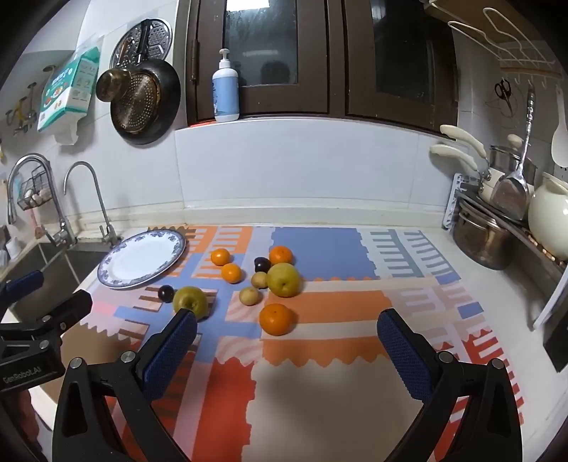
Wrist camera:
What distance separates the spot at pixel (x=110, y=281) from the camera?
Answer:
Around 311 mm.
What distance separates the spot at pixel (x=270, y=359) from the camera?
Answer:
Around 226 mm.
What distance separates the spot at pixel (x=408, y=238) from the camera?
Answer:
Around 455 mm.
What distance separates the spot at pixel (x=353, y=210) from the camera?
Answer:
Around 504 mm.
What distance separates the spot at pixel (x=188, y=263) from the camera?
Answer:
Around 388 mm.
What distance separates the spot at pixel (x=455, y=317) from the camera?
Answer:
Around 252 mm.
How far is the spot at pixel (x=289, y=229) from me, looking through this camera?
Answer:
Roughly 495 mm.
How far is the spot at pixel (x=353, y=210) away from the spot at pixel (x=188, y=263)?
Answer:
I get 383 mm.
